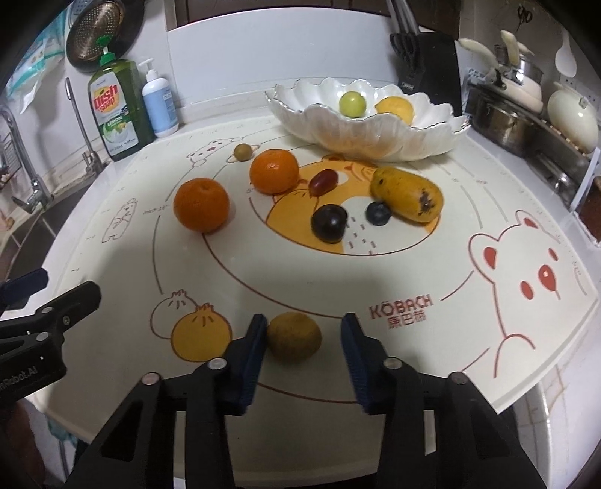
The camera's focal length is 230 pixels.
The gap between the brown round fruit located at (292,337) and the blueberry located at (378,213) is 101 millimetres.
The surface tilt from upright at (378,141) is 26°.
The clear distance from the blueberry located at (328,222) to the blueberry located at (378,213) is 26 millimetres.
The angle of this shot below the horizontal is 48°.
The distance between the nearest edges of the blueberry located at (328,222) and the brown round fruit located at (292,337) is 65 millimetres.
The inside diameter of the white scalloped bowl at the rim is 275 millimetres.
